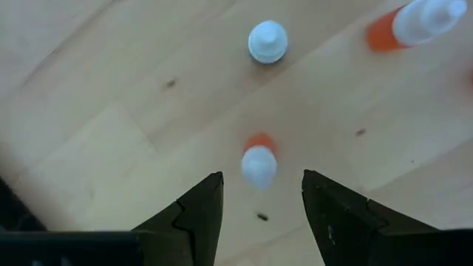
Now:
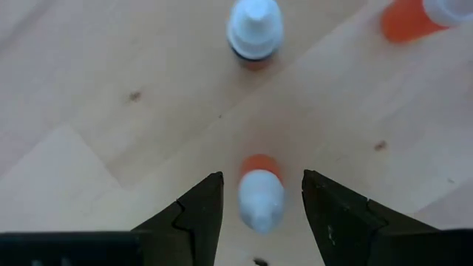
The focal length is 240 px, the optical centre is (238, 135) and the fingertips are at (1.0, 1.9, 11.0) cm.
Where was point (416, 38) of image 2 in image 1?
[392, 50]
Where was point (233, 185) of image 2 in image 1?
[240, 156]
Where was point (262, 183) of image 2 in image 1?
[262, 153]
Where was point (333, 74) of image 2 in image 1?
[327, 74]
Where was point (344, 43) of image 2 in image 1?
[337, 50]
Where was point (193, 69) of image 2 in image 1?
[217, 66]
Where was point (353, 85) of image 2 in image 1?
[342, 84]
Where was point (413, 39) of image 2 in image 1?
[390, 51]
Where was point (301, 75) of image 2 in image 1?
[302, 74]
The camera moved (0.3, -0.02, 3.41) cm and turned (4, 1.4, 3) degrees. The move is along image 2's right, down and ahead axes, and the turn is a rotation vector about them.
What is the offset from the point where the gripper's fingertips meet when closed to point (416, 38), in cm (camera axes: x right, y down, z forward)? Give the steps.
Same point in image 1: (392, 50)
Lens distortion: small
With the camera's turn undone = (392, 50) rotated by (-4, -1.4, -3) degrees = (376, 62)
Shift in x = 376 − 416 = -40 px
Pixels from centre = 376 − 238 = 138 px
Depth = (focal length × move right − pixels from centre × move ahead) / shift = (240 × 0.3 − 138 × 3.41) / (-40) = (72 − 470.58) / (-40) = -398.58 / (-40) = 10.0 cm
Right of the camera = (x − centre x) × depth / focal length = (416 − 238) × 10.0 / 240 = 7.4 cm
Down from the camera = (y − centre y) × depth / focal length = (38 − 135) × 10.0 / 240 = -4.0 cm
Offset = (right, down, depth) − fingertips = (7.4, -4.0, 10.0) − (1.0, 1.9, 11.0) = (6.4, -5.9, -1.0) cm
Would the fingertips close on that exact spot? no
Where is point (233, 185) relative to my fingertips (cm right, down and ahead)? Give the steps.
Same point in image 1: (240, 156)
Lens distortion: small
With the camera's turn undone = (240, 156) rotated by (-4, -1.4, -3) degrees = (236, 173)
Shift in y = 173 − 185 = -12 px
Pixels from centre = 173 − 135 = 38 px
Depth = (focal length × move down − pixels from centre × move ahead) / shift = (240 × (-0.02) − 38 × 3.41) / (-12) = (-4.8 − 129.58) / (-12) = -134.38 / (-12) = 11.2 cm
Right of the camera = (x − centre x) × depth / focal length = (233 − 238) × 11.2 / 240 = -0.2 cm
Down from the camera = (y − centre y) × depth / focal length = (185 − 135) × 11.2 / 240 = 2.3 cm
Offset = (right, down, depth) − fingertips = (-0.2, 2.3, 11.2) − (1.0, 1.9, 11.0) = (-1.2, 0.4, 0.2) cm
Would the fingertips close on that exact spot? yes
